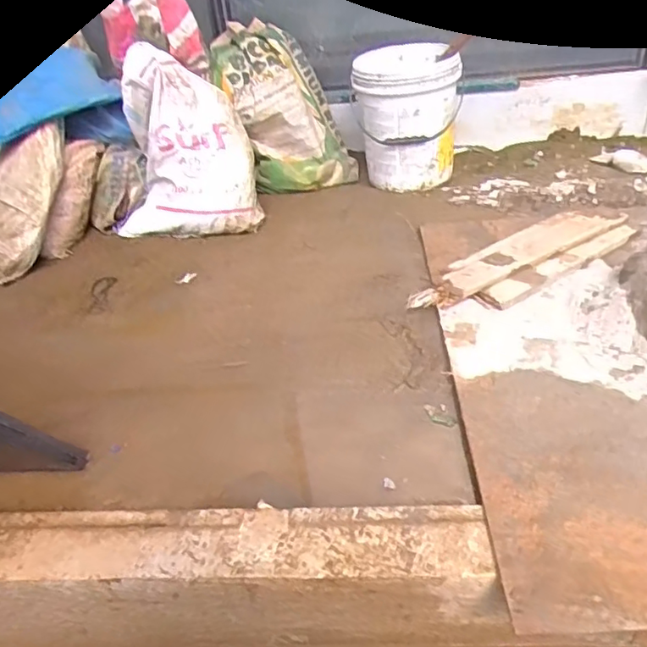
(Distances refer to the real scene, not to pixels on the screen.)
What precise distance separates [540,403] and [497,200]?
78.7cm

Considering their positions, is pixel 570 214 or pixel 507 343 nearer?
pixel 507 343

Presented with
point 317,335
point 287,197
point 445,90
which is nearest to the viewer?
point 317,335

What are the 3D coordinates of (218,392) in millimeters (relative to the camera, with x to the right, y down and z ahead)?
(-202, 133, 1153)

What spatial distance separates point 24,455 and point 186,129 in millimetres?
972

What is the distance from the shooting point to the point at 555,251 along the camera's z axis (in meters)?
1.32

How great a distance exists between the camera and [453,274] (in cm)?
128.8

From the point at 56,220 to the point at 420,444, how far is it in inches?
50.68

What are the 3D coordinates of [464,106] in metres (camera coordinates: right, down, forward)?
(0.440, -0.678, 1.865)

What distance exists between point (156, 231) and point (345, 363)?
787mm

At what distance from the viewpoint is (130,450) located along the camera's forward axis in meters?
1.03

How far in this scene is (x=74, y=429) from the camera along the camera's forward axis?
1.17 m

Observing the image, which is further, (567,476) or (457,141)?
(457,141)

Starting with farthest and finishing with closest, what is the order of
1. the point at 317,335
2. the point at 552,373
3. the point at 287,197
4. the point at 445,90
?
the point at 287,197, the point at 445,90, the point at 317,335, the point at 552,373

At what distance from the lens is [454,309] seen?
1234 mm

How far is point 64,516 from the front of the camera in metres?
0.92

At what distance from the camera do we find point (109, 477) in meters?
0.98

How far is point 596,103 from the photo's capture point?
6.269 ft

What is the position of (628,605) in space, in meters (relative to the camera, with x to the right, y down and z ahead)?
(0.369, 0.342, 0.723)

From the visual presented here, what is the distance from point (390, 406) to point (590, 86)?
1404 mm

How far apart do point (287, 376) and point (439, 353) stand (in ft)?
0.99

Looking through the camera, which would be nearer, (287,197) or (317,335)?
(317,335)

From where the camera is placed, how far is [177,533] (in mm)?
874
